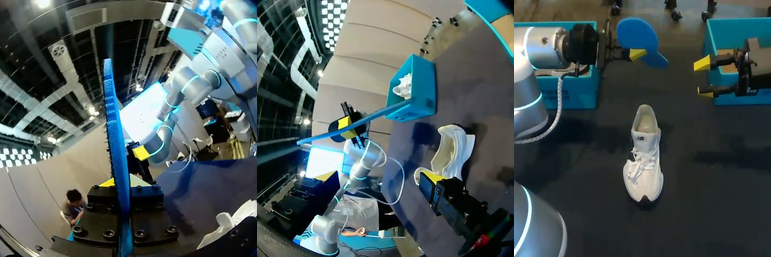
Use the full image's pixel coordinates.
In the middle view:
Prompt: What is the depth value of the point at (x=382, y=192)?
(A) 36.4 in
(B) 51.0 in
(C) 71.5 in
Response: A

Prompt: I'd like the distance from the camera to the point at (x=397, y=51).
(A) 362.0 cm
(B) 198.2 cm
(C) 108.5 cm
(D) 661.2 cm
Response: B

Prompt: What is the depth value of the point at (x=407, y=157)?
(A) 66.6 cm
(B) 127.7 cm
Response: A

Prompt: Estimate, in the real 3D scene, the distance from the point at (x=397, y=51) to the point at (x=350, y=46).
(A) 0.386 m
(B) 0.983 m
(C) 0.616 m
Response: B

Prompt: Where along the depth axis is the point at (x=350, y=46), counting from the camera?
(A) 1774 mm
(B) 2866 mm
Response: A

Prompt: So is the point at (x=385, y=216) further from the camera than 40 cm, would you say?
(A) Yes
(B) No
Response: A

